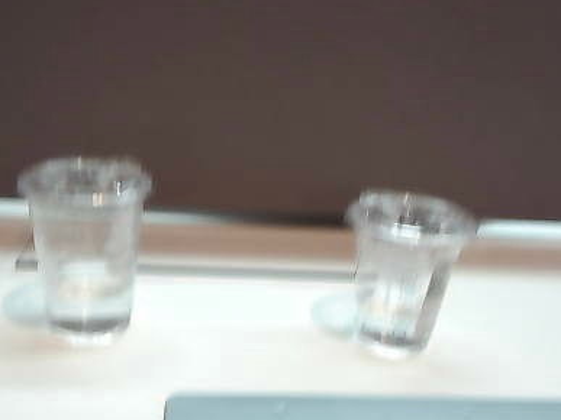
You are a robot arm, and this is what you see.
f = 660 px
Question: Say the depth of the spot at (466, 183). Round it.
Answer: 75cm

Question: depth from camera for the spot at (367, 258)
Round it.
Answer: 49cm

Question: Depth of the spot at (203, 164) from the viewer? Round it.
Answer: 71cm

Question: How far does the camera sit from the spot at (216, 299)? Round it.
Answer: 58cm

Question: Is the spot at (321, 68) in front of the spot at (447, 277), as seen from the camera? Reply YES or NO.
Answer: NO

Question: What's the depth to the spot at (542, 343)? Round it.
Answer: 55cm

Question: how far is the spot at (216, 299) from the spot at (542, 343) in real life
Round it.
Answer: 27cm

